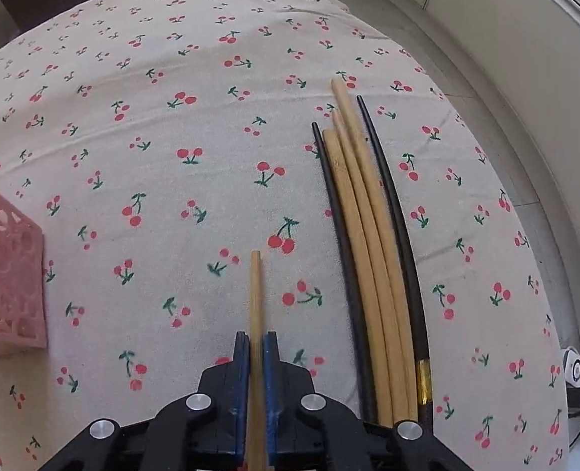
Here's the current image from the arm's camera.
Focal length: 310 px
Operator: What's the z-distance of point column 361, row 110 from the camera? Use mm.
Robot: 181 millimetres.
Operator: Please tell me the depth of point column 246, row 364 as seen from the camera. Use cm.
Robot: 9.3 centimetres.
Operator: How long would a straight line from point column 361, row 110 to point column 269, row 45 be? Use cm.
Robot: 8.3 centimetres.
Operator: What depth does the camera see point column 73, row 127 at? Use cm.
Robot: 15.7 centimetres.
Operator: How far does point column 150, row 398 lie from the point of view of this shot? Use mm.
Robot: 107 millimetres.
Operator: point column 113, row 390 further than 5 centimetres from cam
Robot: Yes.
